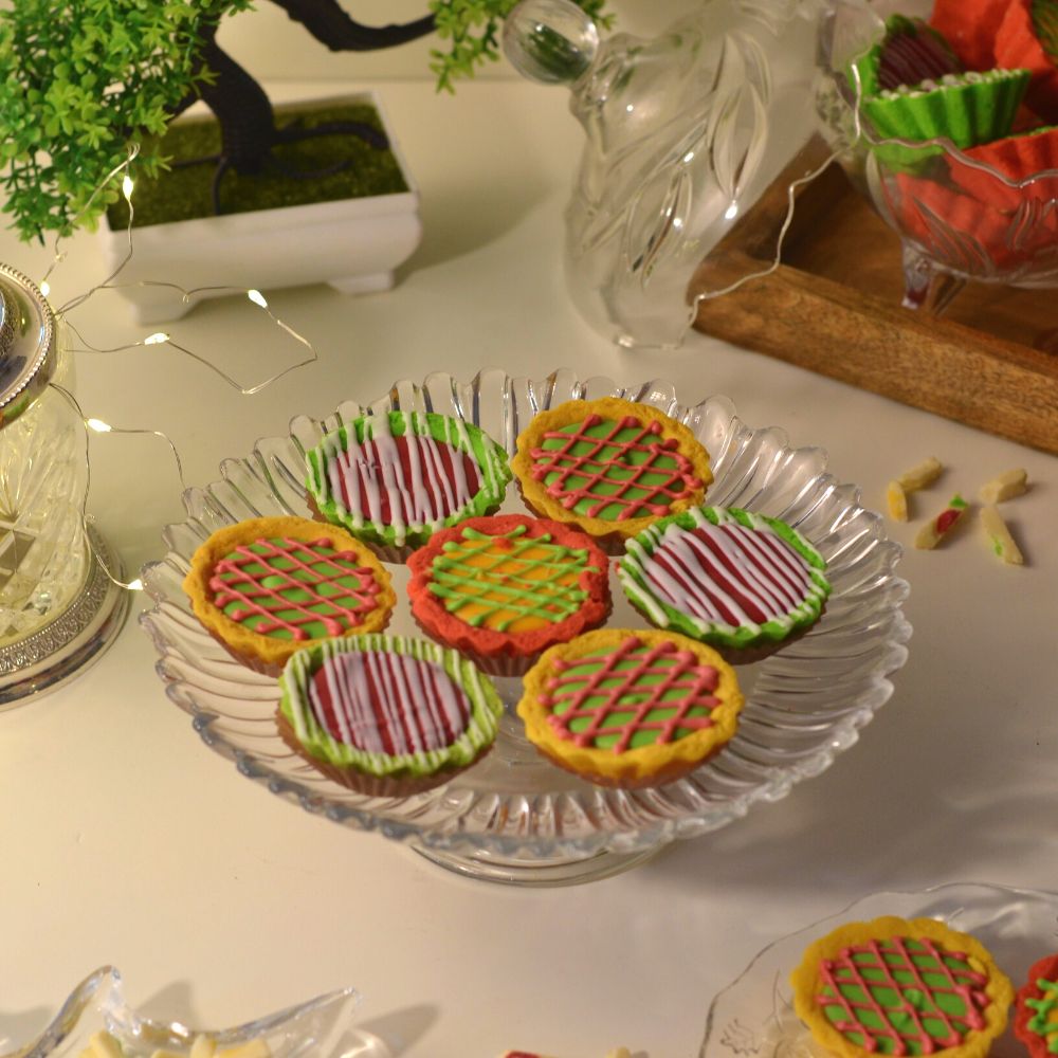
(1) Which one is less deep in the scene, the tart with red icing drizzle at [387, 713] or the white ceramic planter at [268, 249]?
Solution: tart with red icing drizzle
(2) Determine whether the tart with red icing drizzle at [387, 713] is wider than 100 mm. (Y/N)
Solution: N
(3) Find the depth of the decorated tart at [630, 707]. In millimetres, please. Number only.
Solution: 699
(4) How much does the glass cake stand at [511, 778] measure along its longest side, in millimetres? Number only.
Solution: 247
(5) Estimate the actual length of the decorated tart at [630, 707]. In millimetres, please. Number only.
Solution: 70
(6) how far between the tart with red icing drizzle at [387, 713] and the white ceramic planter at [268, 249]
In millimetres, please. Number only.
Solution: 309
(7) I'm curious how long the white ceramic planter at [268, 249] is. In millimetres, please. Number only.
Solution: 130
